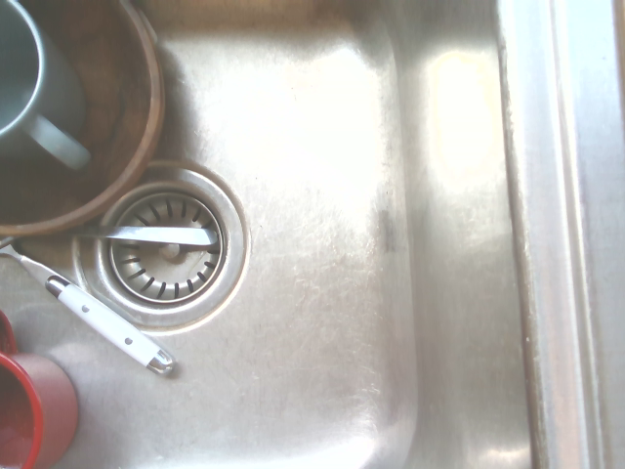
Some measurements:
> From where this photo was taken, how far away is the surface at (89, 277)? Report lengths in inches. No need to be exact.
16
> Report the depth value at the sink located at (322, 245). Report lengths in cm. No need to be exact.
40
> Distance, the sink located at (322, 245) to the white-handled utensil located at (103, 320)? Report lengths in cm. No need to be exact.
15
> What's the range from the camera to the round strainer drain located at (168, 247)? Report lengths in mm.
406
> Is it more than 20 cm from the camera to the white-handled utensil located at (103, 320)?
Yes
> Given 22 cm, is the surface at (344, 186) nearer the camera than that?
No
